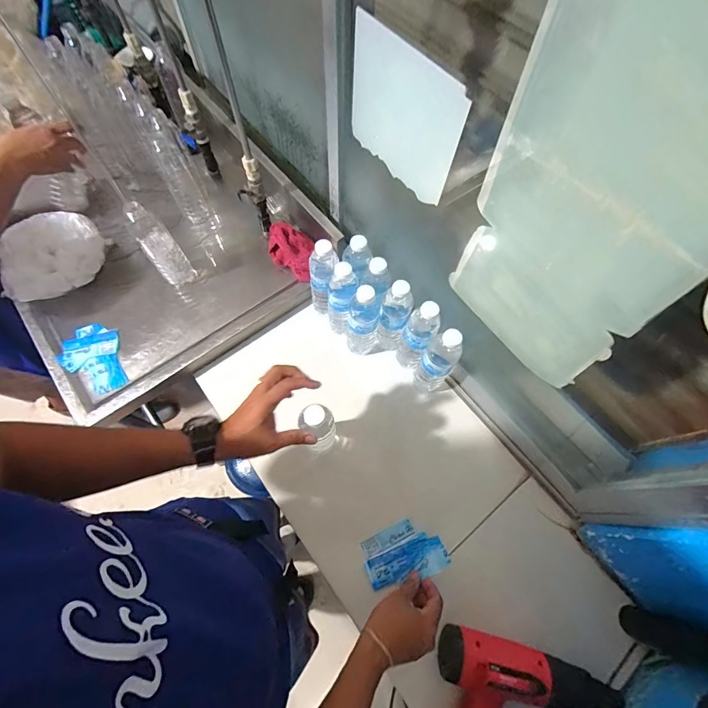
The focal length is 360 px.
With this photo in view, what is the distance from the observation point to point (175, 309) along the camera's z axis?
774 mm

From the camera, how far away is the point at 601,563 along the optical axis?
0.642m

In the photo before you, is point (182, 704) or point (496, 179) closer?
point (182, 704)

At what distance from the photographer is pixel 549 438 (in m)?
0.733

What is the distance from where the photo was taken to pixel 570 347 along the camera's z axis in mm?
477

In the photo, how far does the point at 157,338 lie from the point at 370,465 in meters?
0.502

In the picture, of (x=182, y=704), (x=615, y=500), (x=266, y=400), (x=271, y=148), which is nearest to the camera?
(x=182, y=704)

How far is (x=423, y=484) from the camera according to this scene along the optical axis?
70.5 centimetres

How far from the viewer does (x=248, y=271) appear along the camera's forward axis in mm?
822

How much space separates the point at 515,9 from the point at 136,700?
882 millimetres

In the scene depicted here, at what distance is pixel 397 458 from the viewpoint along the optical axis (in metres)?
0.721

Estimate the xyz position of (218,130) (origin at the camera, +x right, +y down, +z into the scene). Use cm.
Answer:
(-32.0, -52.7, 85.4)

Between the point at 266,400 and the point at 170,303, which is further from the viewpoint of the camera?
the point at 170,303

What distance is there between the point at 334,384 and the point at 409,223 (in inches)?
13.95

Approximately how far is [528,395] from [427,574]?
1.245 feet

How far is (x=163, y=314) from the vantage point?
76.6 cm

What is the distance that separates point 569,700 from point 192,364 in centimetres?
82.8

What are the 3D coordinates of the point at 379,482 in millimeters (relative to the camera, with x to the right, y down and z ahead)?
(49, 252, 710)

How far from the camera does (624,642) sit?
23.78 inches

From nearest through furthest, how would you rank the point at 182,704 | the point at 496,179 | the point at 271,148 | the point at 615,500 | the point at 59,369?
the point at 182,704, the point at 496,179, the point at 615,500, the point at 59,369, the point at 271,148

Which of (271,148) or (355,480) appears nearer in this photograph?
(355,480)

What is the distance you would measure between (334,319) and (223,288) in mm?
264

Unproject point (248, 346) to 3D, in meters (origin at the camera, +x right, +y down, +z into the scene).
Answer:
(-0.229, -0.016, 0.786)
